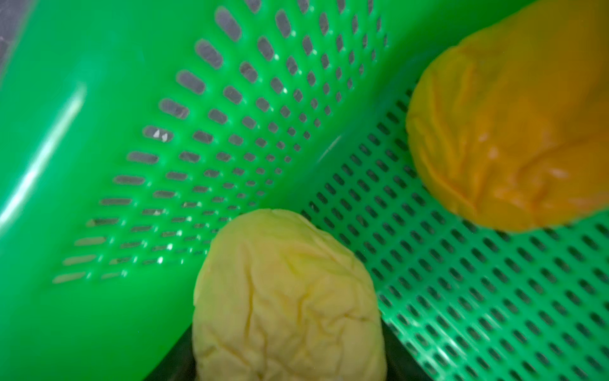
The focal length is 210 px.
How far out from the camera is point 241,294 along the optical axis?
0.064m

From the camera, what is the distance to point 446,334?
4.05 inches

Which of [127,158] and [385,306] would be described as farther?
[385,306]

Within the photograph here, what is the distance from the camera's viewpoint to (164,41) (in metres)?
0.042

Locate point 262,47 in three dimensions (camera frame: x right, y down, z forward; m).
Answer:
(-0.009, -0.038, 0.060)

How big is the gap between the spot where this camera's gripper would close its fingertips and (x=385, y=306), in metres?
0.049

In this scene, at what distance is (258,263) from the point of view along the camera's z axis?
0.066m

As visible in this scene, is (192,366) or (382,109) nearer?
(192,366)

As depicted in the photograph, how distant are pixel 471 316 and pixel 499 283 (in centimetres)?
1.9

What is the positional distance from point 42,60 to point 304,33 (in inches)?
2.25

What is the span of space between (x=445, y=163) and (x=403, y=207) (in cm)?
3.7

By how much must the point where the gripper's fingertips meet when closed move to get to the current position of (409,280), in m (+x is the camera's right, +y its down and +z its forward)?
(0.057, -0.009, 0.011)

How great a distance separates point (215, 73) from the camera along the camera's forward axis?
0.053 meters

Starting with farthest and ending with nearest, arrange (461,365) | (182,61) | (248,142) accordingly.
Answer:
(461,365) → (248,142) → (182,61)

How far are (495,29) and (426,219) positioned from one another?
70 millimetres

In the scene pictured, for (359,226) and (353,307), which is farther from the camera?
(359,226)

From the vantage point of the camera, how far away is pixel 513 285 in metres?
0.096

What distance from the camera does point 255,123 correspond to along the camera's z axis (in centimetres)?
7.4

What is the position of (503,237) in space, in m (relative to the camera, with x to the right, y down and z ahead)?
(0.096, 0.020, 0.097)

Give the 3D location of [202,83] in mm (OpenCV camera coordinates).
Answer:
(-24, -26, 55)

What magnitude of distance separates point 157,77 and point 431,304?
0.443 ft

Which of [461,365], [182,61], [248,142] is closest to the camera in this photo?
[182,61]

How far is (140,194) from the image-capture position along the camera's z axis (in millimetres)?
60

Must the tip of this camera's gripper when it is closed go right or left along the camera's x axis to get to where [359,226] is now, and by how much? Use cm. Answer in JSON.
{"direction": "right", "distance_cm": 3.4}

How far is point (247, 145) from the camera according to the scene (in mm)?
78

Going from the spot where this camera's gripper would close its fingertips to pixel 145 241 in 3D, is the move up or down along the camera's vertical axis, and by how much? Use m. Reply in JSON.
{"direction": "up", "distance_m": 0.035}

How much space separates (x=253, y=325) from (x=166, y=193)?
4.5cm
